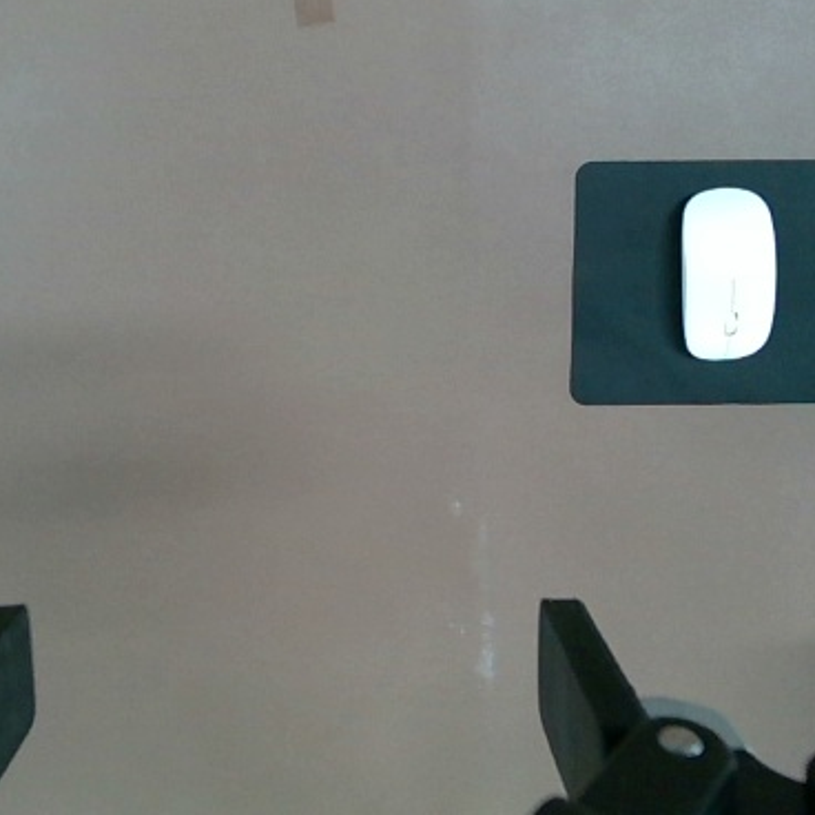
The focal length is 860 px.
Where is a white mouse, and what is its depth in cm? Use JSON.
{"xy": [727, 227], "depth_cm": 54.4}
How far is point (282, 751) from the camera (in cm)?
62.3
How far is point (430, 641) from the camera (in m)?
0.607
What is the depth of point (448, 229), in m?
0.565
